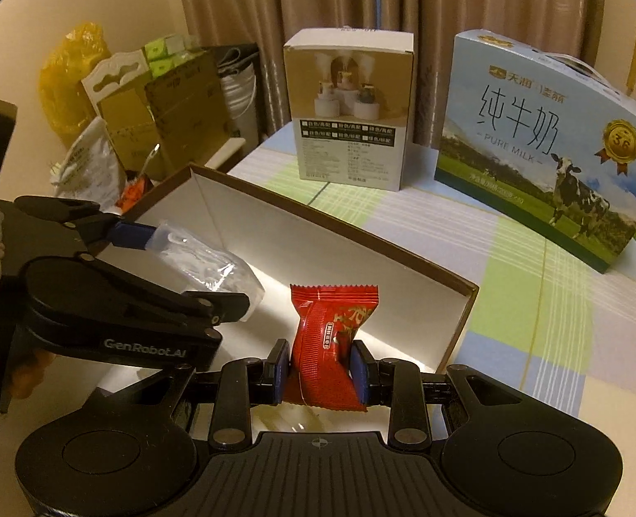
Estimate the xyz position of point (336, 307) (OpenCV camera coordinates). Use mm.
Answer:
(8, 22, 137)

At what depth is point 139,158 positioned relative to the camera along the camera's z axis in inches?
34.34

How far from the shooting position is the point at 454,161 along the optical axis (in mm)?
344

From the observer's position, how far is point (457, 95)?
28.4cm

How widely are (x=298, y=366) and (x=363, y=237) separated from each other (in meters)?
0.087

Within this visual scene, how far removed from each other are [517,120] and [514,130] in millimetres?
13

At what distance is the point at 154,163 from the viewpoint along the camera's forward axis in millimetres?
867

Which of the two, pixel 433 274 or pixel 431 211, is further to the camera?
pixel 431 211

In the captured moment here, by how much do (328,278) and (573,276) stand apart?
0.297 m

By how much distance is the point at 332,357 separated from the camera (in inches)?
4.86

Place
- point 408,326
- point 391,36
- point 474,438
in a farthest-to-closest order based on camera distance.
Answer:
point 391,36 → point 408,326 → point 474,438

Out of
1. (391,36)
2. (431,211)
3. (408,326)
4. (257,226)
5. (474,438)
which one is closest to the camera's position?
(474,438)

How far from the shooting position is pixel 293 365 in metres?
0.127

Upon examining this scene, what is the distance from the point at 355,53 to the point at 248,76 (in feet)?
3.557

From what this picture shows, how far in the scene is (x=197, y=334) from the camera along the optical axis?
4.70 inches

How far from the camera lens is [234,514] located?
1.36 inches

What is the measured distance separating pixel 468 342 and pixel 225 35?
5.486 feet

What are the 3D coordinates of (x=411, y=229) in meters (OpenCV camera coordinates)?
(0.105, -0.033, 0.334)

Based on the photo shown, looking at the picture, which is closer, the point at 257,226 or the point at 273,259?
the point at 257,226

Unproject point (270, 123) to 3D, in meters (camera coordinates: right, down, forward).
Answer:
(-0.236, -0.674, 1.427)

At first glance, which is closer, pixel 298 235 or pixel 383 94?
pixel 298 235

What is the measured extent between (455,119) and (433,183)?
3.86 inches

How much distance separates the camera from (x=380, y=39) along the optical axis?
260 mm
